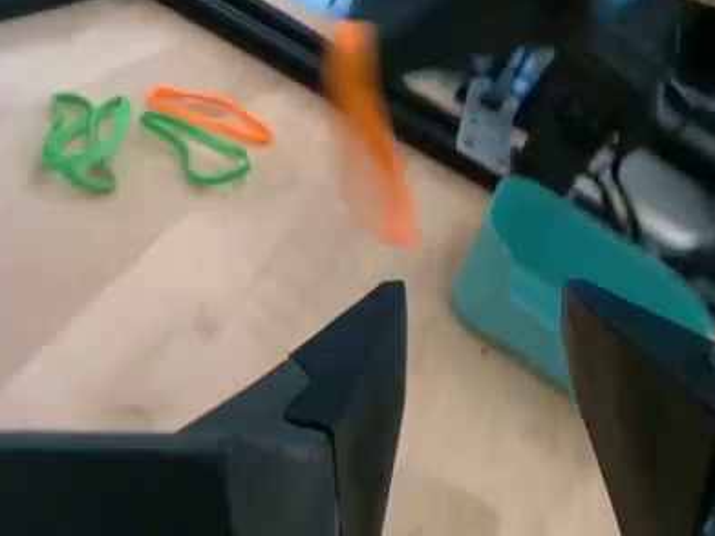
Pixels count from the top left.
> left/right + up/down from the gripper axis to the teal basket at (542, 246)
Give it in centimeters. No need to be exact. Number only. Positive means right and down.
[7, 10]
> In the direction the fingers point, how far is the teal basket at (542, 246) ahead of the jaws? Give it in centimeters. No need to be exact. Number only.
27
